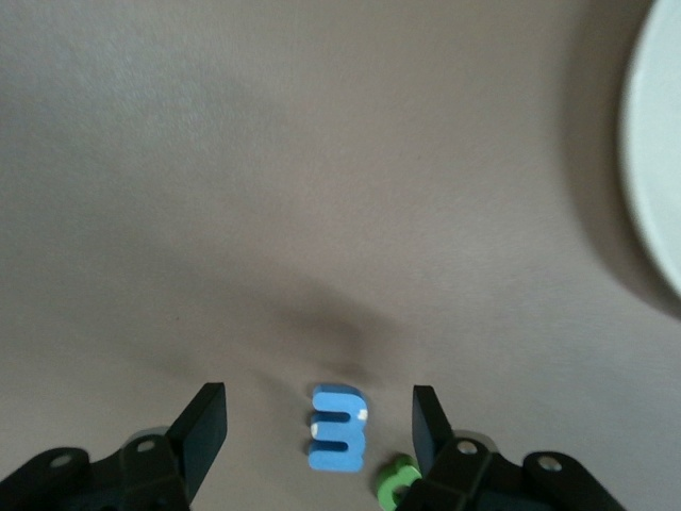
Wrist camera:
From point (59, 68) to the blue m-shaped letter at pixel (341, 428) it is 7.3 inches.
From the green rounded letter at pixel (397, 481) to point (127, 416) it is 4.8 inches.
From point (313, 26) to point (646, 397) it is 8.4 inches.
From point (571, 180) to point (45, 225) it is 8.6 inches.
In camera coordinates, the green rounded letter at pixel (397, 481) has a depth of 7.1 inches.
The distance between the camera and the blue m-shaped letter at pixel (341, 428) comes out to 6.9 inches.
